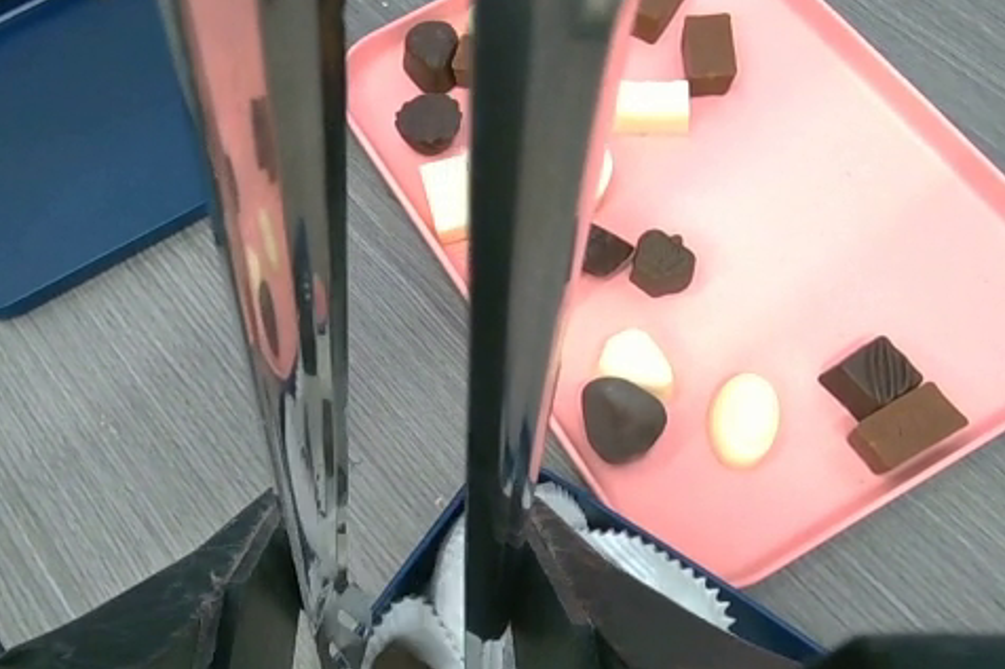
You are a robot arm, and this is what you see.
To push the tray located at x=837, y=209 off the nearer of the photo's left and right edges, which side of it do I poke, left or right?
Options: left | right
left
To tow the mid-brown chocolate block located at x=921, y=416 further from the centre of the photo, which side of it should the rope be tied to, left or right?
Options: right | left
right
